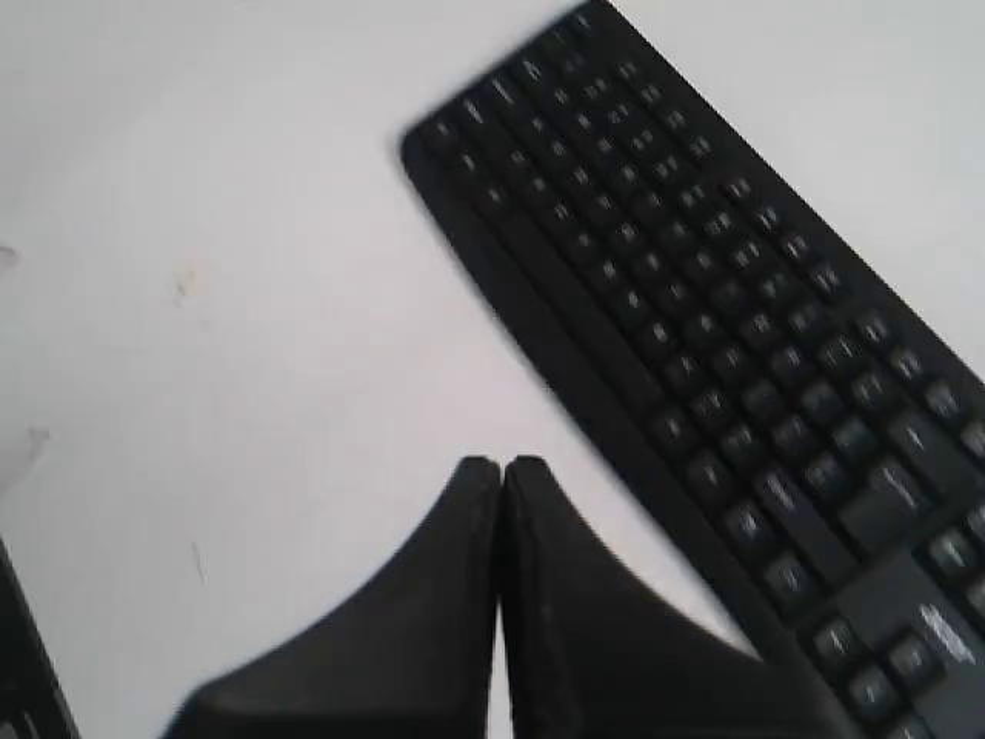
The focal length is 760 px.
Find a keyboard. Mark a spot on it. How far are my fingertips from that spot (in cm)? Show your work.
Where the fingertips would meet: pixel (500, 551), depth ≈ 12.0 cm
Keyboard: pixel (777, 408), depth ≈ 32.0 cm
Ahead = object depth - fingertip depth = 32.0 - 12.0 = 20.0 cm
Right of the fingertips ≈ 11.9 cm
Down from the fingertips ≈ -0.4 cm
Total distance = sqrt(ahead^2 + right^2 + down^2) = sqrt(20.0^2 + 11.9^2 + (-0.4)^2) = 23.3 cm
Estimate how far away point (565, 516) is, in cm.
9.5
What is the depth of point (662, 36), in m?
0.41
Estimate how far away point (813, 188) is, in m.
0.37
